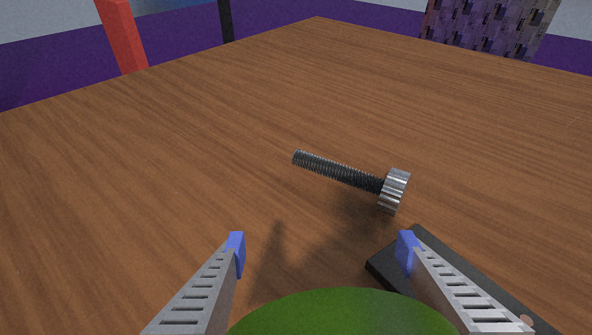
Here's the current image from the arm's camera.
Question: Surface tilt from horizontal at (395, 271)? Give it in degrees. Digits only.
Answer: 0

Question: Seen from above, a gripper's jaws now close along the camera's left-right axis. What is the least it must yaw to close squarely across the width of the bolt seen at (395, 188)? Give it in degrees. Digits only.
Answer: 60

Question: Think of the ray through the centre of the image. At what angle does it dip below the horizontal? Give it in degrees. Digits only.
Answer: 40

